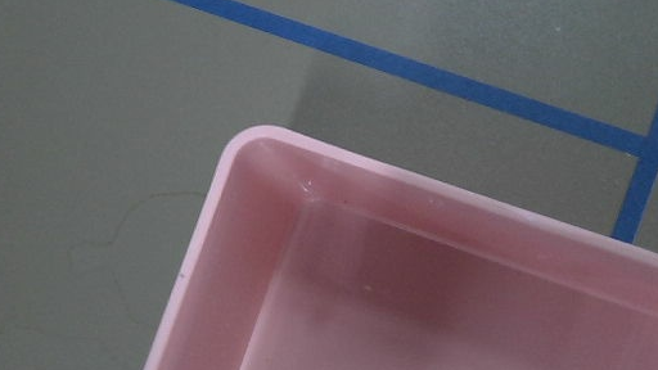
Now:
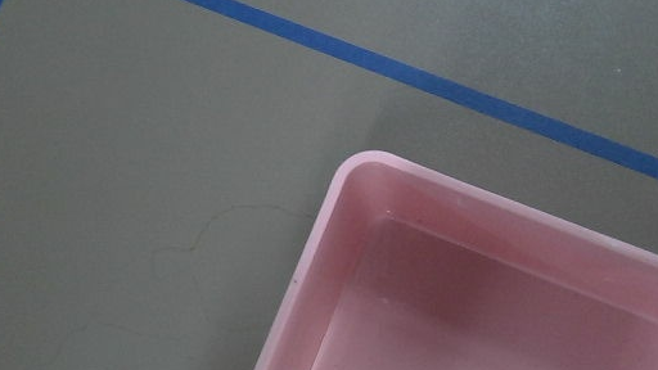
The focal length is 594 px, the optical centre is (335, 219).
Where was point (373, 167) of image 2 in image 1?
[265, 144]
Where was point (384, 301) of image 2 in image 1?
[316, 289]
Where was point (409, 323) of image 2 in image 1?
[343, 311]
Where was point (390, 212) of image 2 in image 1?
[317, 193]
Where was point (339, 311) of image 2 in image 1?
[269, 302]
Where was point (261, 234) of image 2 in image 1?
[183, 223]
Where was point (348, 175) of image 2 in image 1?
[237, 154]
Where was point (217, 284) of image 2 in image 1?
[139, 279]
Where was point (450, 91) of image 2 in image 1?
[379, 60]
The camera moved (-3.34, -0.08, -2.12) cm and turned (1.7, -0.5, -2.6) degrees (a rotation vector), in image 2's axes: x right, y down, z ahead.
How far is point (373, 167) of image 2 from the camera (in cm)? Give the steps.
Same point in image 1: (265, 144)
Lens distortion: small
With the camera's turn undone = (265, 144) rotated by (-1.7, 0.5, 2.6) degrees = (274, 159)
Disparity in x = 274 - 373 = -99 px
Pixels from centre = 274 - 335 = -61 px
Depth = (focal length · move right - pixels from centre · move ahead) / disparity = (594 · (-3.34) - (-61) · (-2.12)) / (-99) = (-1983.96 - 129.32) / (-99) = -2113.28 / (-99) = 21.3 cm
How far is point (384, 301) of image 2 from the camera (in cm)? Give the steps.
Same point in image 1: (316, 289)
Lens distortion: small
With the camera's turn undone = (316, 289) rotated by (-1.7, 0.5, 2.6) degrees = (318, 306)
Disparity in x = 318 - 384 = -66 px
Pixels from centre = 318 - 335 = -17 px
Depth = (focal length · move right - pixels from centre · move ahead) / disparity = (594 · (-3.34) - (-17) · (-2.12)) / (-66) = (-1983.96 - 36.04) / (-66) = -2020 / (-66) = 30.6 cm
